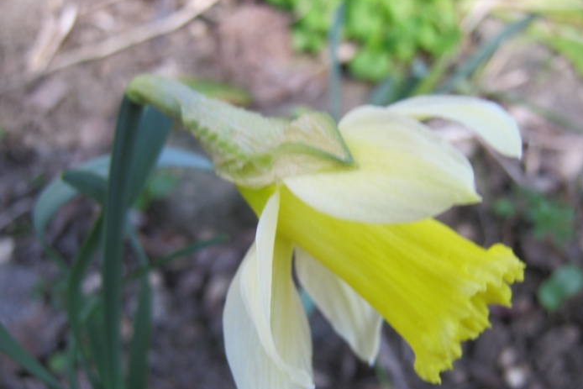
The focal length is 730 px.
The scene depth at the white petal at pixel (254, 351) is 12 cm.
Going straight from the green bud sheath at pixel (247, 134) to the white petal at pixel (254, 351) covers 4 cm.
The green bud sheath appears at a camera distance of 12 cm.
Along its longest axis, the green bud sheath measures 4 cm.
